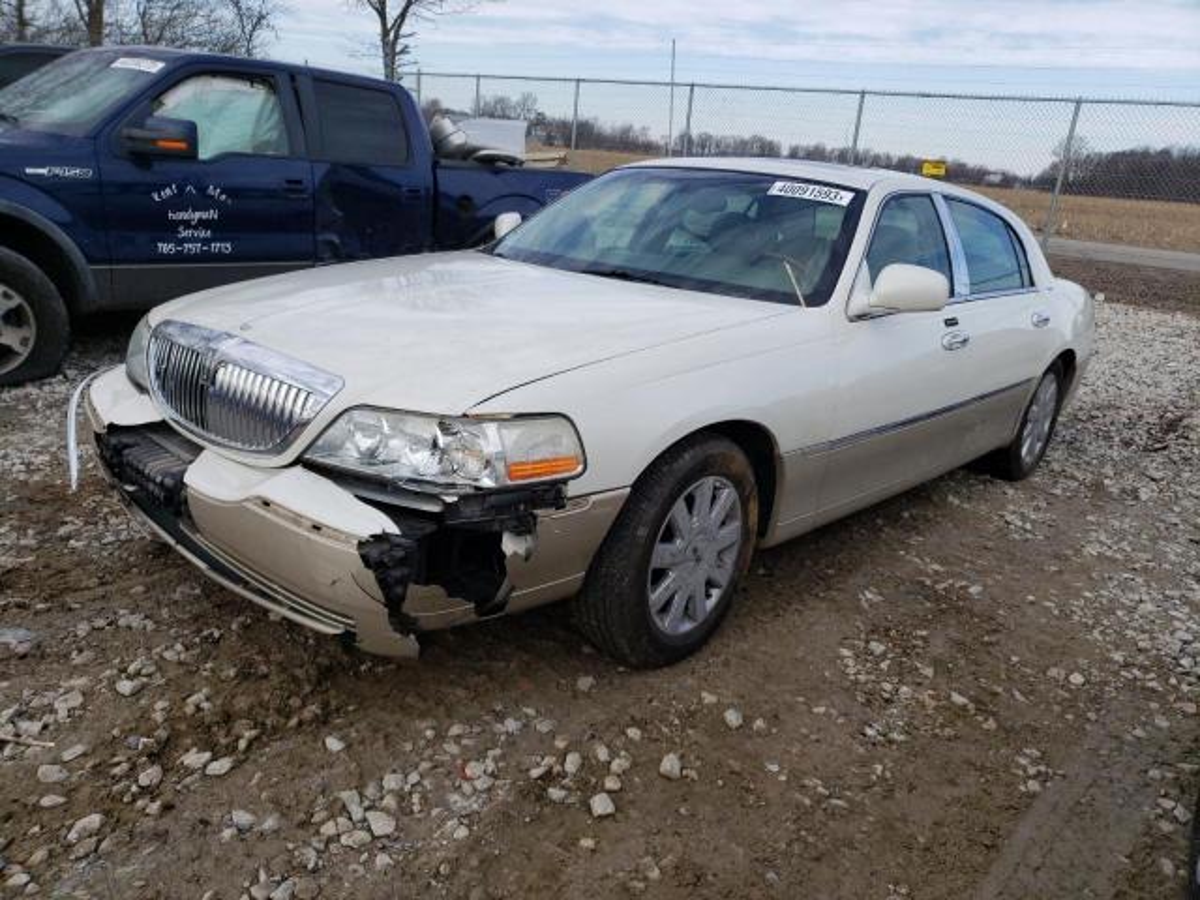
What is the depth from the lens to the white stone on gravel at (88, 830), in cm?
231.4
